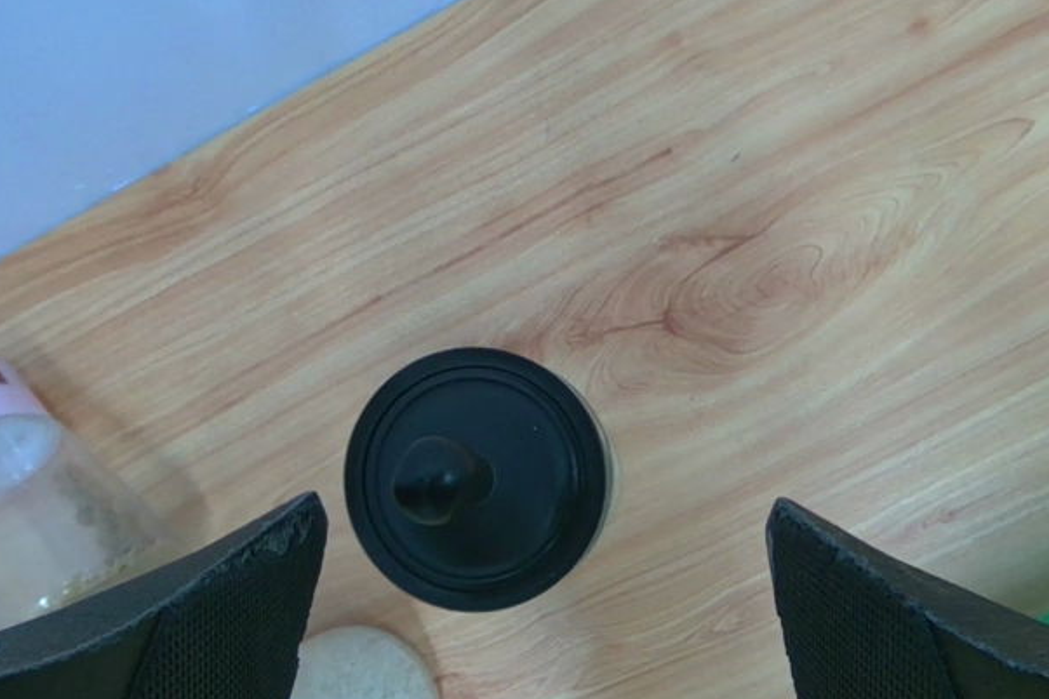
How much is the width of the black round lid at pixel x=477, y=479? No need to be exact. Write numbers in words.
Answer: Six centimetres.
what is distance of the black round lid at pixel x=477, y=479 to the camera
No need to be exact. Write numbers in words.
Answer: Fifteen centimetres.
